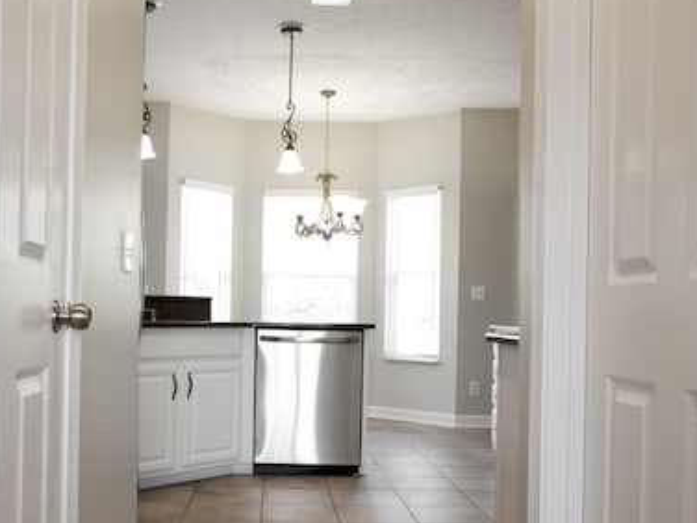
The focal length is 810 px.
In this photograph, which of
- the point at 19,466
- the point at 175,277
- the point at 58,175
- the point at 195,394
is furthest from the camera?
the point at 175,277

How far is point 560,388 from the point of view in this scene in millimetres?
1708

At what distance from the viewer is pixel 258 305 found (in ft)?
25.2

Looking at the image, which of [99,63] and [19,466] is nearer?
[19,466]

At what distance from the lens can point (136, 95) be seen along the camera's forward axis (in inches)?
99.3

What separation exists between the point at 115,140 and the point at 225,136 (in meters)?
5.51

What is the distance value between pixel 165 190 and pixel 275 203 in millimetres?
1171

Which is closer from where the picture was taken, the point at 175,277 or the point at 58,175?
the point at 58,175

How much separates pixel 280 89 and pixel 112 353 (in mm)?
5012

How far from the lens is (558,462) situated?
5.55ft

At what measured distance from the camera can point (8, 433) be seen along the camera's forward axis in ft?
4.14

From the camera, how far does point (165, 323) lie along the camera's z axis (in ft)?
14.1

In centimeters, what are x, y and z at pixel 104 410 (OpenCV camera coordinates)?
(-63, 39, 204)

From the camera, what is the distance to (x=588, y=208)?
68.0 inches

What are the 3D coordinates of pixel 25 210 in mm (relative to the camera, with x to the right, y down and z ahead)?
(-545, -87, 1328)

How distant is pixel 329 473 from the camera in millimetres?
4885

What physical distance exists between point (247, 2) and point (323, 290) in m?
3.34

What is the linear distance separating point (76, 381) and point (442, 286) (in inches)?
233

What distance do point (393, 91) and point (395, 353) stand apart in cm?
240

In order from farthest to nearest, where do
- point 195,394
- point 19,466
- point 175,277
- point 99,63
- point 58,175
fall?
point 175,277 → point 195,394 → point 99,63 → point 58,175 → point 19,466

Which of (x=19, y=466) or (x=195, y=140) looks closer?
(x=19, y=466)

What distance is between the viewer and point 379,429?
273 inches

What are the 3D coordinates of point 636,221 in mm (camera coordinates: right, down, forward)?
(519, -70, 1529)
